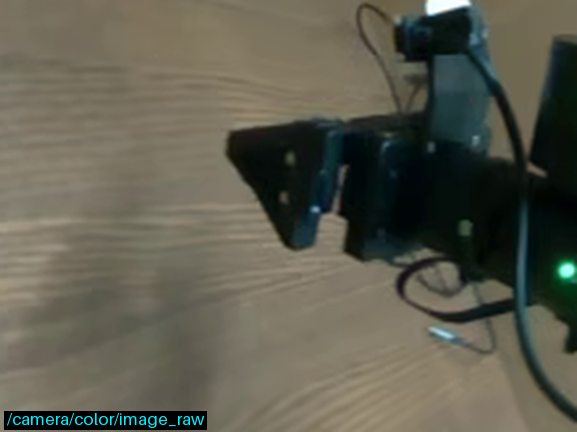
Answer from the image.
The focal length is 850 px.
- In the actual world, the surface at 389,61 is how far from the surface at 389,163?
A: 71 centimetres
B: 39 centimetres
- A
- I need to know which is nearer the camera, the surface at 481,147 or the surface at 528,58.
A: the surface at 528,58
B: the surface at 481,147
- B
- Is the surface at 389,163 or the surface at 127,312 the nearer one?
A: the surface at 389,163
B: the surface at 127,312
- A
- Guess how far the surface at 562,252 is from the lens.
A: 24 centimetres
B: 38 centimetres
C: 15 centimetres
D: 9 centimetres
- B
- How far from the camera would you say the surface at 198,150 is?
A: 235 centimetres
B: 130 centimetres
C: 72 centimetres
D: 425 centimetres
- C
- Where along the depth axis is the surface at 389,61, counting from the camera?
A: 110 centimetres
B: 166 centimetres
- A
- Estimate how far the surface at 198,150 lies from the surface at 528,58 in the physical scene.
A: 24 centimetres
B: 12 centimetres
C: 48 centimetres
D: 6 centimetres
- C
